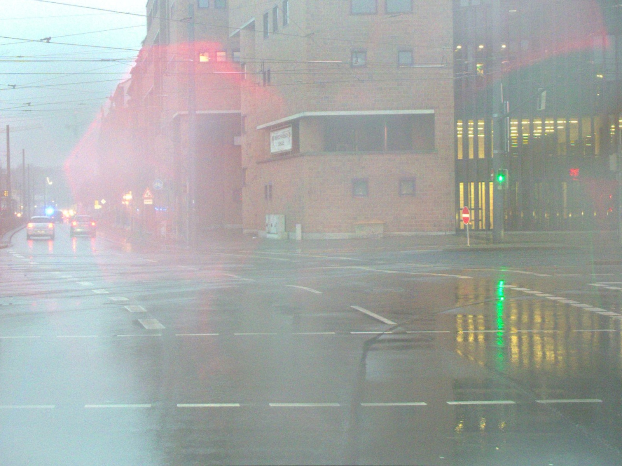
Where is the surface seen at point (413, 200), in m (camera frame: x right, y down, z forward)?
(5.29, -1.68, 68.53)

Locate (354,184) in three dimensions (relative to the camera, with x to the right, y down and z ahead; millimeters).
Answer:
(2228, -2497, 68699)

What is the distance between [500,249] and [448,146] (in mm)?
25130

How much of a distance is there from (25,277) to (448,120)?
23.0 m

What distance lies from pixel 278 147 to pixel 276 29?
6.87m

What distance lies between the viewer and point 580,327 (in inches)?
1746

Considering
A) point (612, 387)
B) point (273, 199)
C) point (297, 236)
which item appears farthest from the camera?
point (273, 199)

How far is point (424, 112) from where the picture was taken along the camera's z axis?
68.4 meters

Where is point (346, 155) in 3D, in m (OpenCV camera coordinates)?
(1.81, -3.98, 68.61)

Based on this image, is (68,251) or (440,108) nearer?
(68,251)

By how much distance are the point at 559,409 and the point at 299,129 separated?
63317 millimetres

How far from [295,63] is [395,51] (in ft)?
23.8

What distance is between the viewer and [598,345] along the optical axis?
4431 cm

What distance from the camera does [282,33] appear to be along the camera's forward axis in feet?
250

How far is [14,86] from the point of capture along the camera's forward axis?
43.3ft

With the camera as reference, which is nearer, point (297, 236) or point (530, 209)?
point (530, 209)

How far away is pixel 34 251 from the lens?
59322 millimetres

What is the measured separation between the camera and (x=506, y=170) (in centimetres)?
6050

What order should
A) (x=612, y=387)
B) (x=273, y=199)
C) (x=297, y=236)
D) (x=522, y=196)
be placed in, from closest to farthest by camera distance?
(x=612, y=387) < (x=522, y=196) < (x=297, y=236) < (x=273, y=199)

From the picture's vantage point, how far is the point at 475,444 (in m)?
8.50

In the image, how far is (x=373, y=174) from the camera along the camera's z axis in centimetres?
6866

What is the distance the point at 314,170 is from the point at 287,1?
461 inches

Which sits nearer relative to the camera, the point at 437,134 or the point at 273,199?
the point at 437,134
